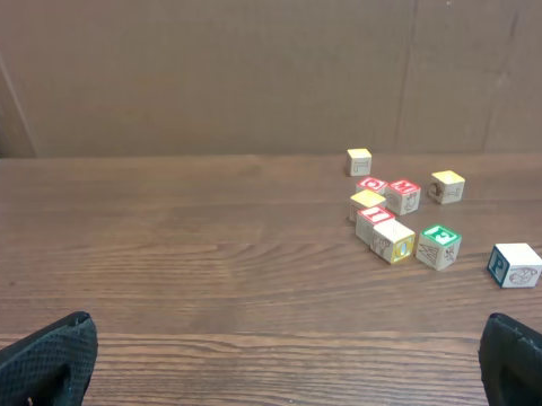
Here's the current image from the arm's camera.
[request] Would telling the robot to swing its gripper rightward in the camera frame send it toward it or away from it, with respect to the pale wooden letter cube located at 446,182?
[reply] toward it
[request] The pale block located at 393,237 never gets reached by a sideways scan starting at the image centre if the scan goes which way, right or left?
[reply] left
[request] Is a small leftward camera yaw a good way to centre the pale wooden letter cube located at 446,182?
[reply] no
